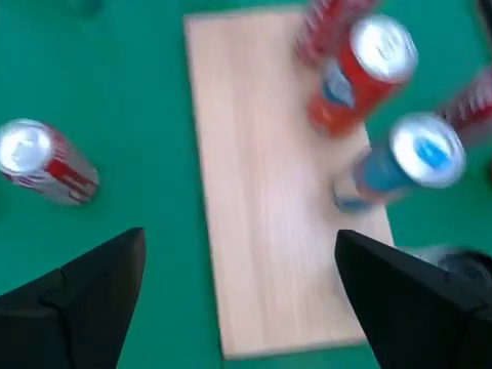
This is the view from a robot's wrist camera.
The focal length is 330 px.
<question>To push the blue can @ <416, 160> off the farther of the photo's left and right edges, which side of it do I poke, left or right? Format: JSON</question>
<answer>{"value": "right"}</answer>
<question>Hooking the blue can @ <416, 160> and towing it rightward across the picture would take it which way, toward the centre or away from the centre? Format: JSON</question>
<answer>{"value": "away from the centre"}</answer>
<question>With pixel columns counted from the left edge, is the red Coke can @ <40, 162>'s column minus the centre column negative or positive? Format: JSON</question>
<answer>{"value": "negative"}</answer>
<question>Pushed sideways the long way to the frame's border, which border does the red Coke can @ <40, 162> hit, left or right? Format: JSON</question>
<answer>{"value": "right"}</answer>
